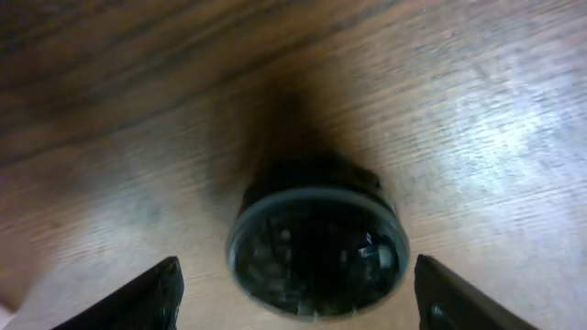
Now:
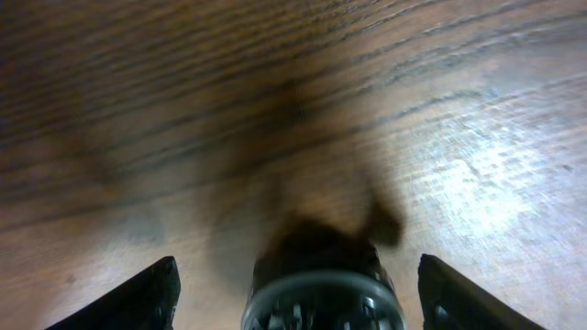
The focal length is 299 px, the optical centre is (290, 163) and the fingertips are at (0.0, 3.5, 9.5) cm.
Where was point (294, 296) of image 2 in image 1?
[283, 215]
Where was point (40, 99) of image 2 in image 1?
out of view
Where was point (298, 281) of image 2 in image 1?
[288, 197]
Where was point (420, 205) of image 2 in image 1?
[418, 122]
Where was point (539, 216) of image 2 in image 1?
[562, 130]
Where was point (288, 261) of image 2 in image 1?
[277, 177]
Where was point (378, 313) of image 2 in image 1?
[379, 238]
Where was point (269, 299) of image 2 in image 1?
[255, 217]
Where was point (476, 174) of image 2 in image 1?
[485, 78]
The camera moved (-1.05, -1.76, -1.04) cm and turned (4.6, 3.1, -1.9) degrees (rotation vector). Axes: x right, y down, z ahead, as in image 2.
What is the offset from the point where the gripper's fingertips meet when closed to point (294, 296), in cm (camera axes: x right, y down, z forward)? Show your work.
In image 1: (283, 215)
Lens distortion: small
With the camera's turn undone = (283, 215) rotated by (-4.6, -3.1, 1.9) degrees = (264, 240)
Parallax in y = 240 − 296 = -56 px
Pixels from centre = 240 − 163 = 77 px
Depth = (focal length × move down − pixels from centre × move ahead) / parallax = (299 × (-1.76) − 77 × (-1.04)) / (-56) = (-526.24 − (-80.08)) / (-56) = -446.16 / (-56) = 8.0 cm
Right of the camera = (x − centre x) × depth / focal length = (294 − 290) × 8.0 / 299 = 0.1 cm
Down from the camera = (y − centre y) × depth / focal length = (296 − 163) × 8.0 / 299 = 3.6 cm
From the fingertips = (right, down, depth) − fingertips = (0.1, 3.6, 8.0) − (0.0, 3.5, 9.5) = (0.1, 0.1, -1.5) cm
If I closed now, would that point be between the fingertips? yes
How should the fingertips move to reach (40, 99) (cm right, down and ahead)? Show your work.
In image 1: out of view, so can't triangulate
Depth by eye ≈ 8.6 cm
Right of the camera = (x − centre x) × depth / focal length = (40 − 290) × 8.6 / 299 = -7.2 cm
Down from the camera = (y − centre y) × depth / focal length = (99 − 163) × 8.6 / 299 = -1.8 cm
From the fingertips = (right, down, depth) − fingertips = (-7.2, -1.8, 8.6) − (0.0, 3.5, 9.5) = (-7.2, -5.3, -0.9) cm
If I closed now, would that point be between the fingertips? no
